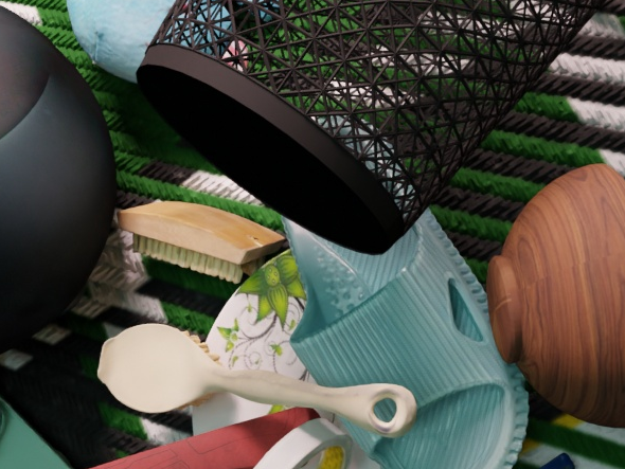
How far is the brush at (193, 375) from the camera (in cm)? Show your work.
Edges: (97, 369), (415, 401)
True size across the view ~ 19.3 cm
Size in the image = sqrt((415 - 97)**2 + (401 - 369)**2) = 320 px
Focal length ~ 970 px
Depth = focal length * true size / size in the image = 970 * 19.3 / 320 = 58.5 cm
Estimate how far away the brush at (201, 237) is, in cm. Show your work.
Edges: (120, 210), (271, 255)
True size across the view ~ 11.4 cm
Size in the image = sqrt((271 - 120)**2 + (255 - 210)**2) = 158 px
Depth = focal length * true size / size in the image = 970 * 11.4 / 158 = 70.0 cm
